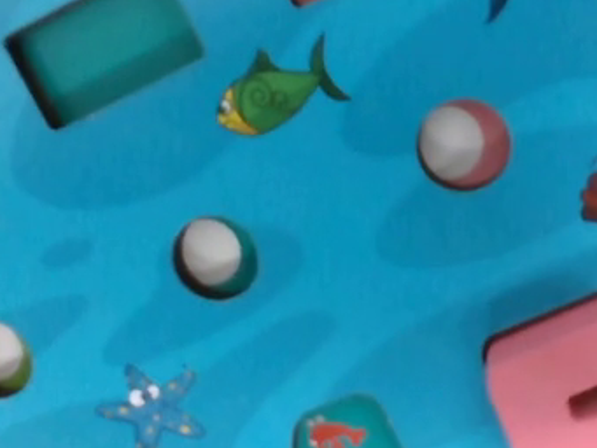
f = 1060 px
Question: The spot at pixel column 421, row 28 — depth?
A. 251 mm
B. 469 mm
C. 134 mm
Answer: C. 134 mm

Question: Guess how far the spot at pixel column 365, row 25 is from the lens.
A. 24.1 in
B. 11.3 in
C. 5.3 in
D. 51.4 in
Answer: C. 5.3 in

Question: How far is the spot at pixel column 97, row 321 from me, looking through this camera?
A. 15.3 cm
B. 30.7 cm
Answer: A. 15.3 cm

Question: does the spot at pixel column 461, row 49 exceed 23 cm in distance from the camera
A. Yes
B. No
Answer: B. No

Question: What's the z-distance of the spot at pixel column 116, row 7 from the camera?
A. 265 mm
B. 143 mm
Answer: B. 143 mm

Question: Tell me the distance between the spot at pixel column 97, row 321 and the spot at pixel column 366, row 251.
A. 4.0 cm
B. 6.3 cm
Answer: A. 4.0 cm

